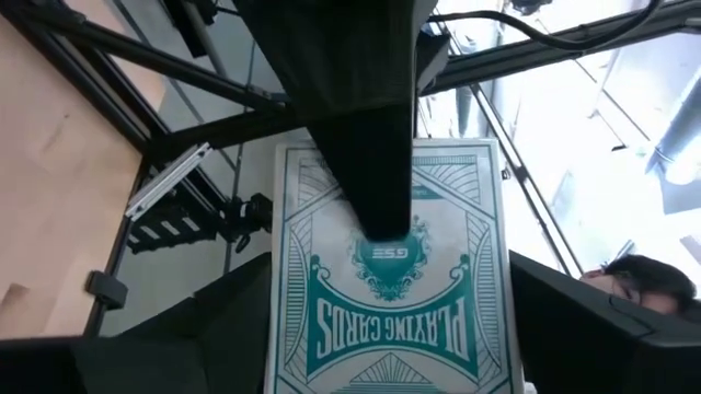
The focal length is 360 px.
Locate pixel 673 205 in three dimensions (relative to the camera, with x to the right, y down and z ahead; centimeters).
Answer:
(178.9, 2.5, 196.6)

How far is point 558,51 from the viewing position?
492 millimetres

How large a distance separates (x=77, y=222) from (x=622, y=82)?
3.474 m

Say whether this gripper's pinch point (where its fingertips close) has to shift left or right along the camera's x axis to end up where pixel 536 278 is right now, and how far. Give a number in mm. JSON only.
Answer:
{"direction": "right", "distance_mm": 33}

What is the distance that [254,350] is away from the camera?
0.084 metres

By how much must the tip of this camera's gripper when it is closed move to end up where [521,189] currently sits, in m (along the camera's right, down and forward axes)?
(1.512, -0.118, 3.088)

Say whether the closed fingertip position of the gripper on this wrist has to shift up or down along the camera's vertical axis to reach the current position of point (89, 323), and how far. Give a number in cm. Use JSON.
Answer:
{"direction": "down", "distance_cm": 11.7}

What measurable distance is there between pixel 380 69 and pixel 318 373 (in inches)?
3.15

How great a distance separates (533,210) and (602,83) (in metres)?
1.200

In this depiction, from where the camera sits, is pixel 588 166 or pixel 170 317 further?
pixel 588 166

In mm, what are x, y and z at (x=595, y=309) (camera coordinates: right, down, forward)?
(46, 21, 67)

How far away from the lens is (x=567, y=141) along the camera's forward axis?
3301mm

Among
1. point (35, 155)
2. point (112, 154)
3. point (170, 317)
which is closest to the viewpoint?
point (170, 317)

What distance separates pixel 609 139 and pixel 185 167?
3480 mm

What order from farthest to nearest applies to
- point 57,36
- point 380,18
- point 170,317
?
point 57,36, point 380,18, point 170,317

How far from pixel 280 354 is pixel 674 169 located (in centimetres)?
255.5

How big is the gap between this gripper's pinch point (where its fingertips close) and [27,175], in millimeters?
425

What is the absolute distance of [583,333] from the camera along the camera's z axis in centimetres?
6.8

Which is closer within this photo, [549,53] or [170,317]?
[170,317]

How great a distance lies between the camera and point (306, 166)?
0.107 meters

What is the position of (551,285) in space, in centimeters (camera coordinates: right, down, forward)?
(4.4, 1.9, 7.8)

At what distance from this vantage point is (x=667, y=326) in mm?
60

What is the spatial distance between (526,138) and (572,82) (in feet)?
2.095

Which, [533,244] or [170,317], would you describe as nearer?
[170,317]

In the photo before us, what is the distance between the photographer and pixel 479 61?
1.619ft

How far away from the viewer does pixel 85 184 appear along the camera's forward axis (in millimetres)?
426

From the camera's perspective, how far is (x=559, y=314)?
0.246ft
